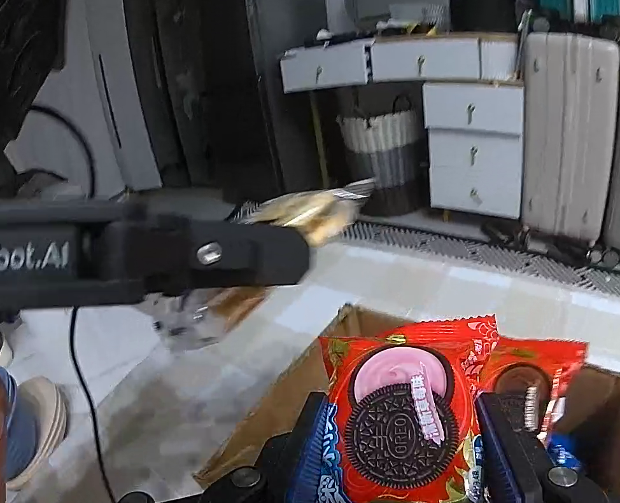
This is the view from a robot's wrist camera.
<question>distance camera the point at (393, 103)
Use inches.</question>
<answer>It's 67.4 in away.</answer>
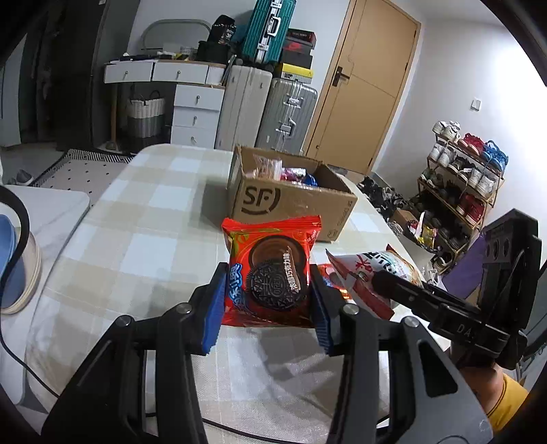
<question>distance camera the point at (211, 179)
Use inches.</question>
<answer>It's 22.0 in away.</answer>
